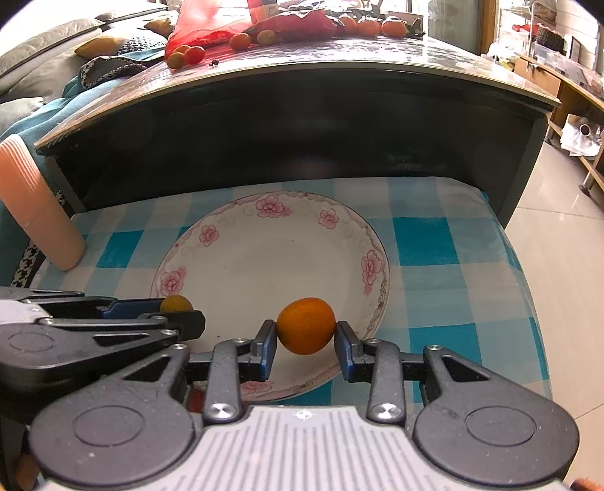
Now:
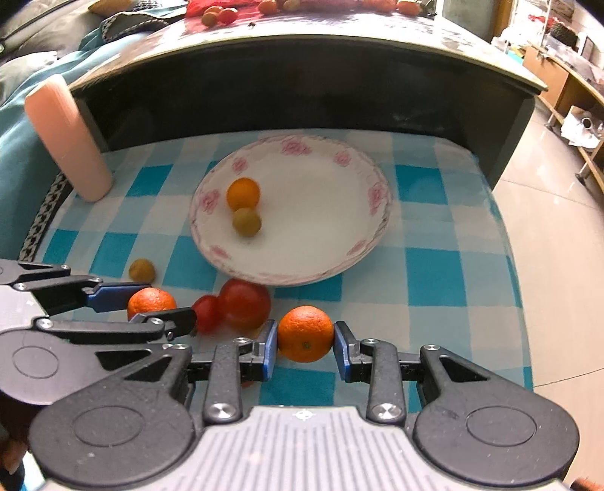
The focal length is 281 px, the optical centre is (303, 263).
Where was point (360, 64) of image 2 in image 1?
[342, 98]
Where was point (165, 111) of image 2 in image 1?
[133, 169]
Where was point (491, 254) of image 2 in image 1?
[512, 319]
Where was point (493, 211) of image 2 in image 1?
[511, 261]
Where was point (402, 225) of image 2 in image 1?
[404, 297]
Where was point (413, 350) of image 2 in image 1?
hidden
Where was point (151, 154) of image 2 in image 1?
[124, 216]
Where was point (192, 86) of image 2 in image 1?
[156, 140]
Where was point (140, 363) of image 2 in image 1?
on the gripper
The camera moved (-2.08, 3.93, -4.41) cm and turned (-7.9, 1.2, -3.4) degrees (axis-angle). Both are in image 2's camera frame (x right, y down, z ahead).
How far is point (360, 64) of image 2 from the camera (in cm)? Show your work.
In image 1: (342, 98)
Lens distortion: too large to triangulate
Depth by eye ≈ 24.1 cm
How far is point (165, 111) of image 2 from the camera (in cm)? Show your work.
In image 1: (133, 169)
Lens distortion: too large to triangulate
Depth by eye ≈ 30.9 cm
